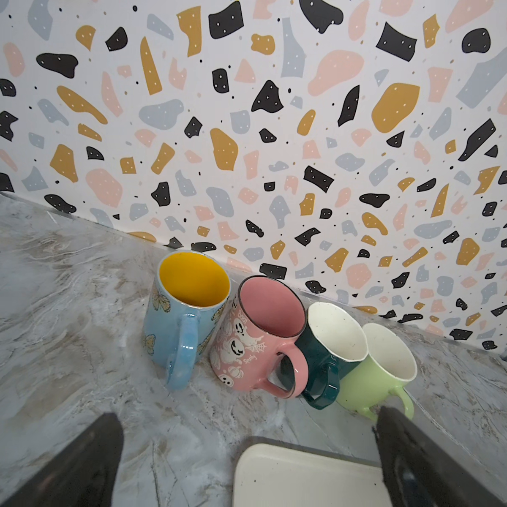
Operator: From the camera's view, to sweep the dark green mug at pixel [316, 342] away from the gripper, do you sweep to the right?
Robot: Yes
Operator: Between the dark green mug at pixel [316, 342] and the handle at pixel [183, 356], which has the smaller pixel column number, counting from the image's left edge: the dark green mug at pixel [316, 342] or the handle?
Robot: The handle
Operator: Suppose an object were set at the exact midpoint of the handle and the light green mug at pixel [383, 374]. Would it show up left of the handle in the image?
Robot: No
